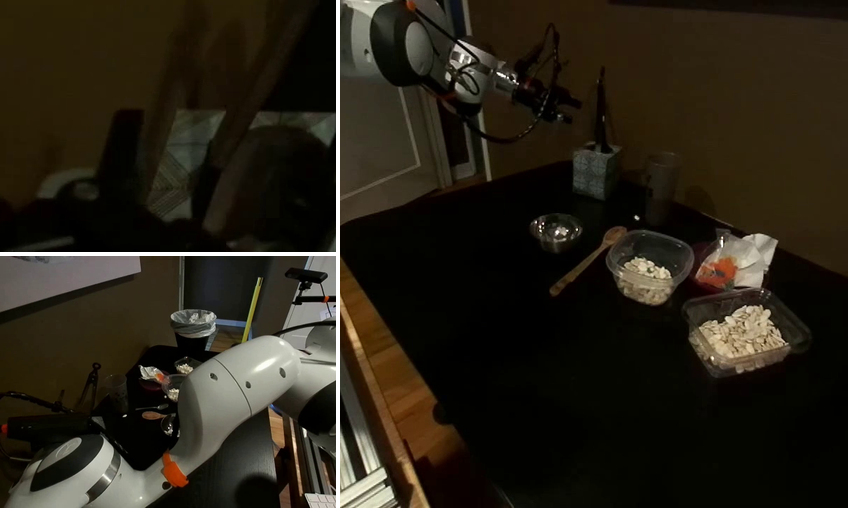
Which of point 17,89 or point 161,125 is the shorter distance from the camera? Point 17,89
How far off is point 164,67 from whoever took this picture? 17.2 inches
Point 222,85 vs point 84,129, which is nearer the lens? Point 84,129
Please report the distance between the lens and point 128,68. 15.9 inches
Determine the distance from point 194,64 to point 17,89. 6.7 inches
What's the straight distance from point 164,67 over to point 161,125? 1.8 inches
